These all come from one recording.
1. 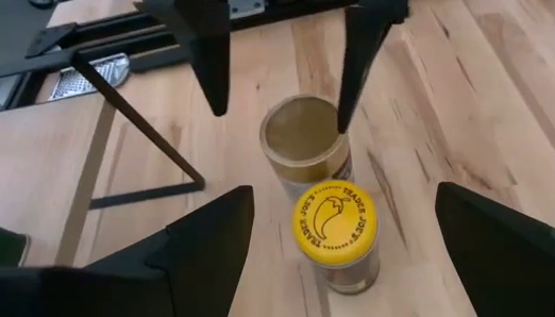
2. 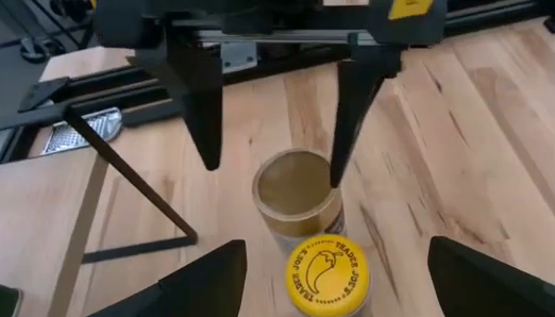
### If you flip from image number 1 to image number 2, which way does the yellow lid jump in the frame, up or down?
Down.

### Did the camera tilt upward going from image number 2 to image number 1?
No.

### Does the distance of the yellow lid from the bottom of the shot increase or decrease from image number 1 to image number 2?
Decrease.

